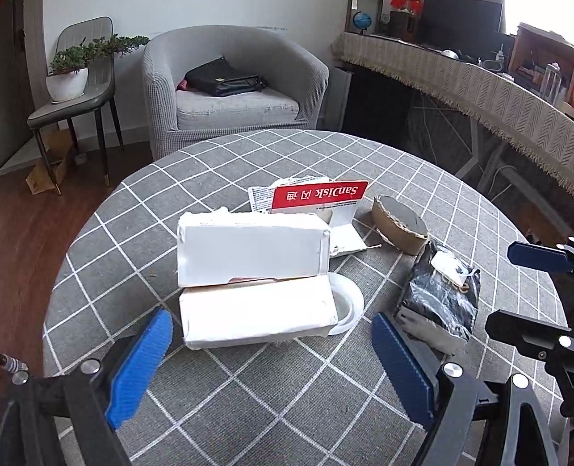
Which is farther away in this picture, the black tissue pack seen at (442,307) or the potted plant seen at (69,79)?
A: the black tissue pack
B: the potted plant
B: the potted plant
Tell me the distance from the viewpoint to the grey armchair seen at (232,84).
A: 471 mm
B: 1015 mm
B: 1015 mm
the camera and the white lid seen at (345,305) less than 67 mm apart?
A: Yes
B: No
B: No
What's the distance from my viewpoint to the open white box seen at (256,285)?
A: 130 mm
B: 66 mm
A: 130 mm
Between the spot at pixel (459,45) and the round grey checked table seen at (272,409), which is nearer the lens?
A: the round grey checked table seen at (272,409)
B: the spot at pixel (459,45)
A: the round grey checked table seen at (272,409)
